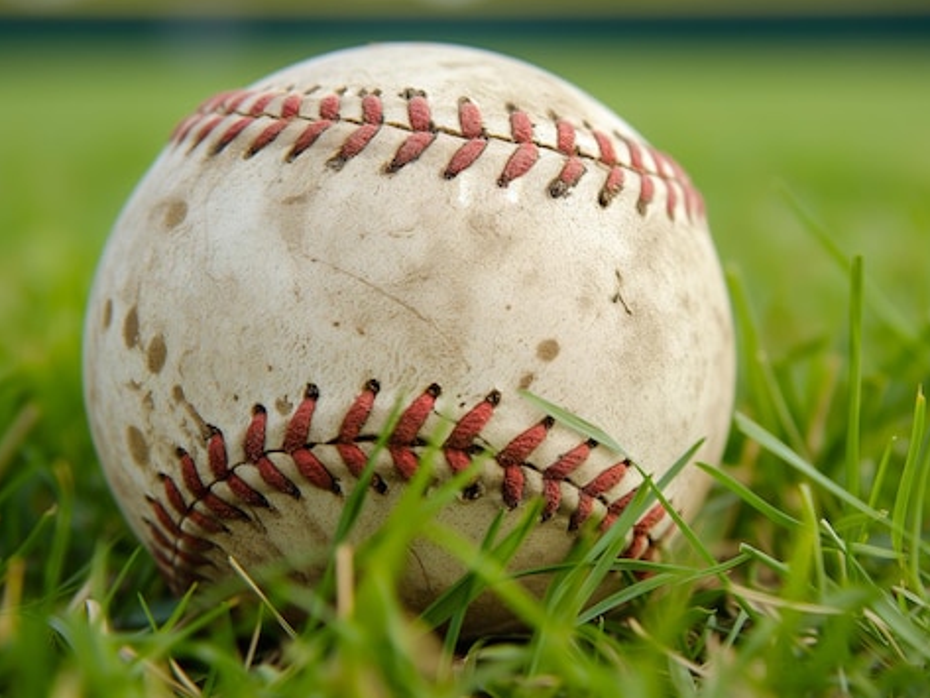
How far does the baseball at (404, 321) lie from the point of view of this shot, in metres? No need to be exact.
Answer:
0.21 metres
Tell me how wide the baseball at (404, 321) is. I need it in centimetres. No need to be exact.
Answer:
7 centimetres
